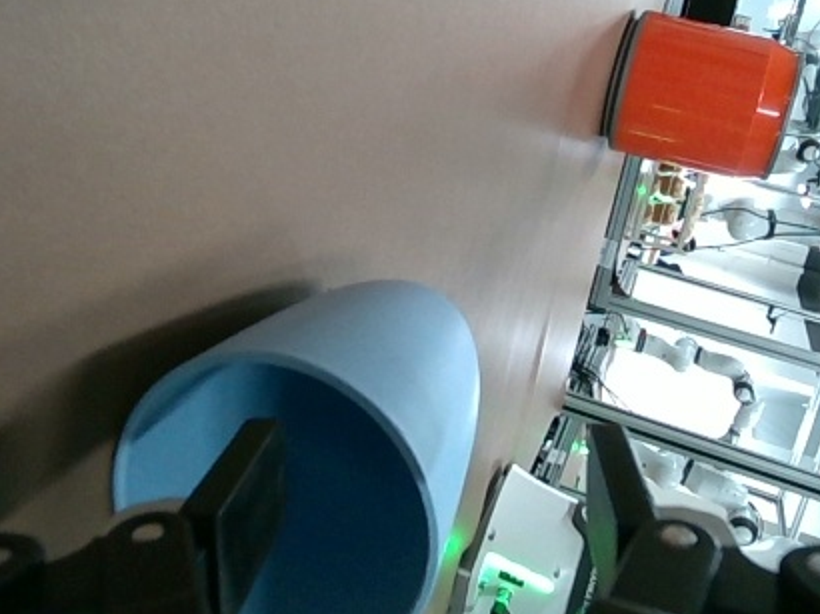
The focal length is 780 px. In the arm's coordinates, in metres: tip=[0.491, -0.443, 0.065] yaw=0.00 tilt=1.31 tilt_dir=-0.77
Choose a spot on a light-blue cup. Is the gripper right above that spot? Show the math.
Light-blue cup: at (365, 369)
Spot straight below the gripper: (426, 482)
Gap right in the picture ≈ 0.015 m (as if seen from straight overhead; perspective puts the point's pixel left of the landing spot)
Gap up in the picture ≈ 0.013 m
Picture right, in the arm's axes = (cos(yaw), sin(yaw)) = (cos(0.00), sin(0.00)) = (1.000, 0.000)
Picture up, in the arm's axes = (-sin(yaw), cos(yaw)) = (0.000, 1.000)
Move = gap right × picture right + gap up × picture up = 0.015 × (1.000, 0.000) + 0.013 × (0.000, 1.000) = (0.015, 0.013) m
Target = tip + move = (0.491, -0.443) + (0.015, 0.013) = (0.506, -0.430) m
Length of the move = √(0.015² + 0.013²) = 0.01985 m
Lined up (within 0.02 m)? 0.01985 < 0.02, so yes
